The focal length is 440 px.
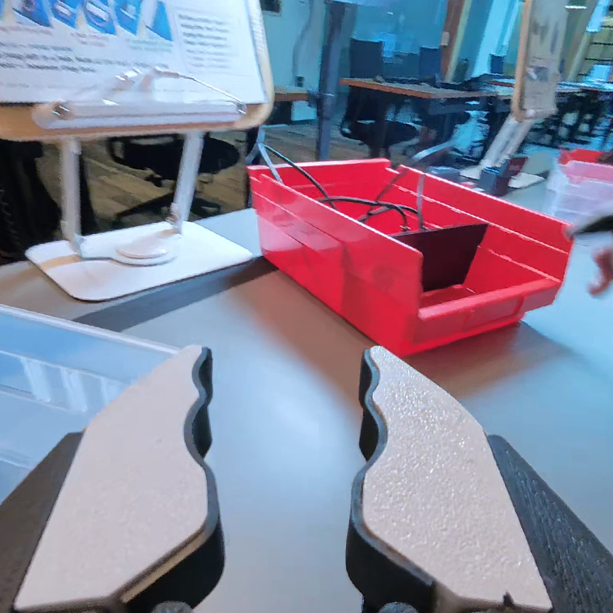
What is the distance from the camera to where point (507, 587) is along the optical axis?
59 mm

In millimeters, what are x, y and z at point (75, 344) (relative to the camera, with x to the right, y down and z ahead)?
(-116, 20, 213)

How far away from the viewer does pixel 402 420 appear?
0.094 metres

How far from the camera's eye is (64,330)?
0.212m

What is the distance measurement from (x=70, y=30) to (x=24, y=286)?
23.1 cm

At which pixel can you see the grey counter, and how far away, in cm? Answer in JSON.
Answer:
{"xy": [574, 442], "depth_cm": 32.7}

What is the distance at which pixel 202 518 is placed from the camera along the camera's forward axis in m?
0.068

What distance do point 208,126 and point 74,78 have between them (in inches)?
5.36

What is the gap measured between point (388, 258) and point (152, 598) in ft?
1.108

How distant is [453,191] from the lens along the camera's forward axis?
561 mm

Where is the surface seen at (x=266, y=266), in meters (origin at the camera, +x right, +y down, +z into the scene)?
(-0.052, -0.044, 0.558)

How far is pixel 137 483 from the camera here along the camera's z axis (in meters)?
0.074

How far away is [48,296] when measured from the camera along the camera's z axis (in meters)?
0.438

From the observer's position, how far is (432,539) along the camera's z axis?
66mm
